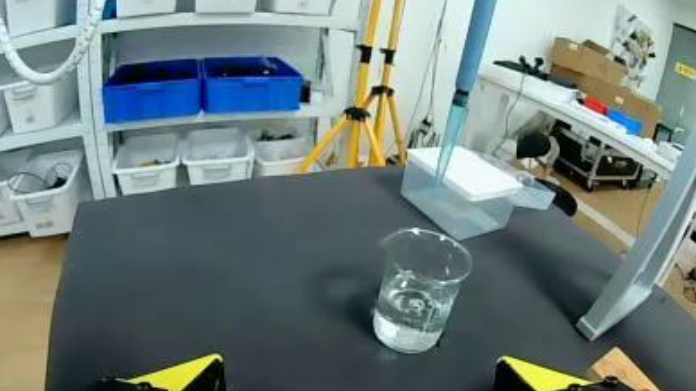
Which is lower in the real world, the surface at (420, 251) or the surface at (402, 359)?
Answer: the surface at (402, 359)
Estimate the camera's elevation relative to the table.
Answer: 23.6 cm
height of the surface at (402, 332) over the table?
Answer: 2.5 cm
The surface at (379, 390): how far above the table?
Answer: 0.0 cm
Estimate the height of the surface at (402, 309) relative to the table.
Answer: 4.5 cm
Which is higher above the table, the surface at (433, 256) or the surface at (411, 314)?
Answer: the surface at (433, 256)
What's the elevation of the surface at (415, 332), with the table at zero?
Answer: 2.8 cm
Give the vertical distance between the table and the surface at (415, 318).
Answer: 4.2 cm
